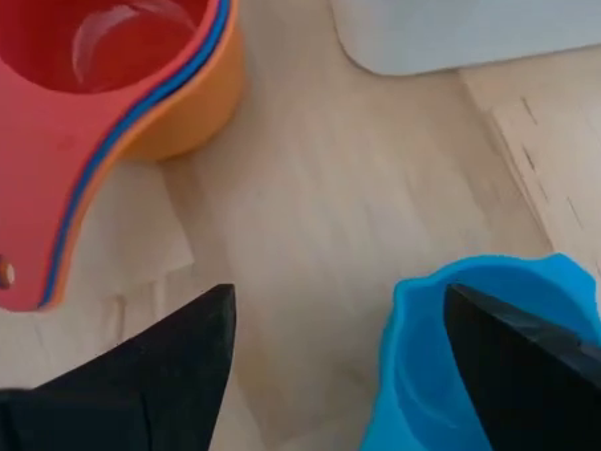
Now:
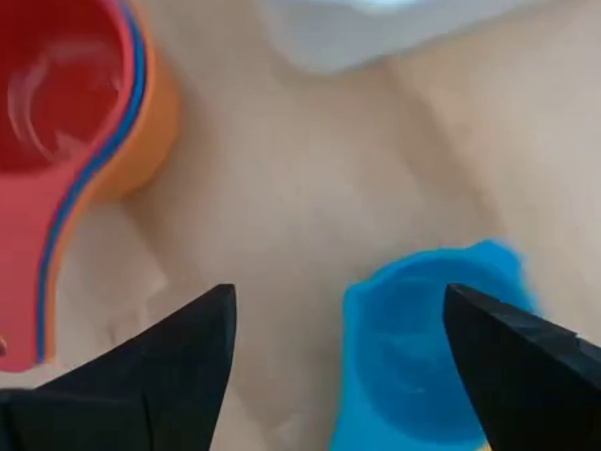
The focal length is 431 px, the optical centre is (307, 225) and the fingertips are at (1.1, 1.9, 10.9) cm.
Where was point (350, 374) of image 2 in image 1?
[389, 380]
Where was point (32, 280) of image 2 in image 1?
[59, 208]
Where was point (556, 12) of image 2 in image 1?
out of view
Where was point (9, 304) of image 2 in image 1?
[29, 231]
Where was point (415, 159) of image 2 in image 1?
[474, 173]
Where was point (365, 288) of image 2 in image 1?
[418, 286]
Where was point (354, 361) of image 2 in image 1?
[394, 365]
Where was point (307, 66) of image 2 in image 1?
[373, 68]
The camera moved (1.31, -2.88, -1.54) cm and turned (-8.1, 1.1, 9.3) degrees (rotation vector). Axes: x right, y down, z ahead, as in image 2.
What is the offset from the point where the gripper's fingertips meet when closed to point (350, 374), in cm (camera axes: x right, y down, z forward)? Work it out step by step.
In image 1: (389, 380)
Lens distortion: small
Without the rotation = (389, 380) rotated by (8.1, -1.1, -9.3) degrees = (396, 300)
Disparity in y = 300 - 374 = -74 px
Pixels from centre = 300 - 225 = 75 px
Depth = (focal length * move down - pixels from centre * move ahead) / disparity = (431 * (-2.88) - 75 * (-1.54)) / (-74) = (-1241.28 - (-115.5)) / (-74) = -1125.78 / (-74) = 15.2 cm
Right of the camera = (x - centre x) * depth / focal length = (350 - 307) * 15.2 / 431 = 1.5 cm
Down from the camera = (y - centre y) * depth / focal length = (374 - 225) * 15.2 / 431 = 5.3 cm
From the fingertips = (right, down, depth) - fingertips = (1.5, 5.3, 15.2) - (1.1, 1.9, 10.9) = (0.4, 3.4, 4.3) cm
Between the fingers? no
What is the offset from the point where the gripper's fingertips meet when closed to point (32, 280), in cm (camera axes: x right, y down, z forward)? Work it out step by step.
In image 1: (59, 208)
Lens distortion: small
Without the rotation = (59, 208) rotated by (8.1, -1.1, -9.3) degrees = (41, 188)
Disparity in y = 188 - 280 = -92 px
Pixels from centre = 188 - 225 = -37 px
Depth = (focal length * move down - pixels from centre * move ahead) / disparity = (431 * (-2.88) - (-37) * (-1.54)) / (-92) = (-1241.28 - 56.98) / (-92) = -1298.26 / (-92) = 14.1 cm
Right of the camera = (x - centre x) * depth / focal length = (32 - 307) * 14.1 / 431 = -9.0 cm
Down from the camera = (y - centre y) * depth / focal length = (280 - 225) * 14.1 / 431 = 1.8 cm
From the fingertips = (right, down, depth) - fingertips = (-9.0, 1.8, 14.1) - (1.1, 1.9, 10.9) = (-10.1, -0.1, 3.2) cm
Between the fingers? no
